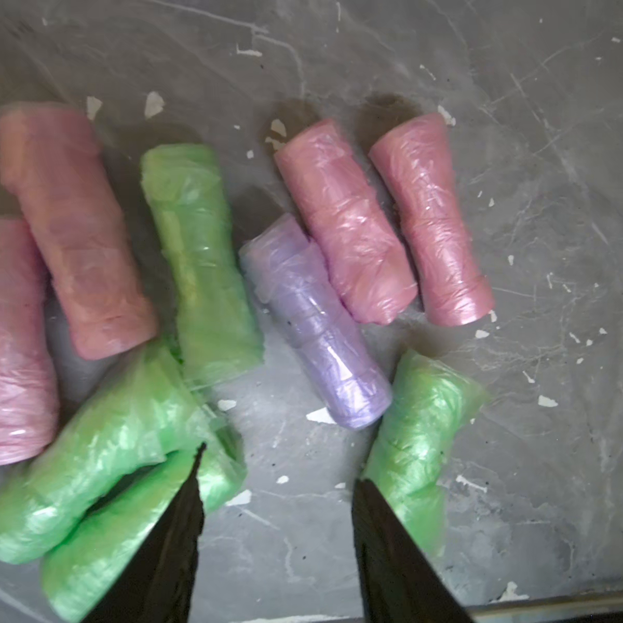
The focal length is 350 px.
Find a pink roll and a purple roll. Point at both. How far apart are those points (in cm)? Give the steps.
Pink roll: at (410, 154), depth ≈ 17.2 cm
Purple roll: at (282, 260), depth ≈ 16.5 cm
Gap across the image ≈ 8.0 cm
Depth gap = 17.2 - 16.5 = 0.7 cm
Total distance = √(gap across the image² + depth gap²) = √(8.0² + 0.7²) = 8.0 cm
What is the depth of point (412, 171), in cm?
17.4
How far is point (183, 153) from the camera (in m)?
0.154
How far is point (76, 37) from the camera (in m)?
0.171
